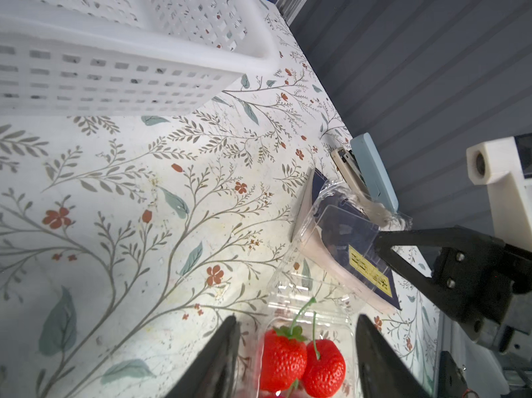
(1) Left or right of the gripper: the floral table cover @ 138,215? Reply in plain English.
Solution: I'd say left.
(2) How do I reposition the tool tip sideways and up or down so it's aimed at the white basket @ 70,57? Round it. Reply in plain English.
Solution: 11 centimeters to the left and 10 centimeters up, then it's aligned.
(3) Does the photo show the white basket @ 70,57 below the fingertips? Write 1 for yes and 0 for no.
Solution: 0.
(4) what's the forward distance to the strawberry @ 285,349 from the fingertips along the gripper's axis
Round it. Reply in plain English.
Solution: Approximately 4 centimeters.
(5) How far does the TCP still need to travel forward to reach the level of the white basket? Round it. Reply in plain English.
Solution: About 7 centimeters along the axis.
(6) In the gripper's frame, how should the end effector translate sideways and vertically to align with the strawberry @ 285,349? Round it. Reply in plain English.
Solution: The sideways and vertical offset from the gripper's axis to the strawberry @ 285,349 is 1 centimeter to the left and 9 centimeters down.
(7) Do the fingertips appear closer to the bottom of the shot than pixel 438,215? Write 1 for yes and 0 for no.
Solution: 1.
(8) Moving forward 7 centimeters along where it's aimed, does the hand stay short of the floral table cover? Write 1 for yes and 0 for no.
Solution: 1
